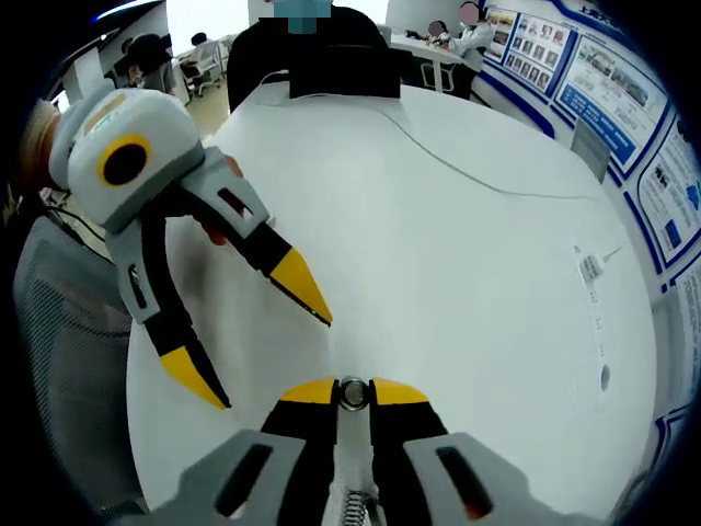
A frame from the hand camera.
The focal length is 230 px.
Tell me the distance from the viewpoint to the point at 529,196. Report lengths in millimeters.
About 273 mm
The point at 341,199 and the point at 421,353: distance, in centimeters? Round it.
About 16 cm
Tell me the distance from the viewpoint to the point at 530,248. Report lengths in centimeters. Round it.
About 22 cm
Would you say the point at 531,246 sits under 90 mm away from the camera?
Nope
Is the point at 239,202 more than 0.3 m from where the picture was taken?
Nope
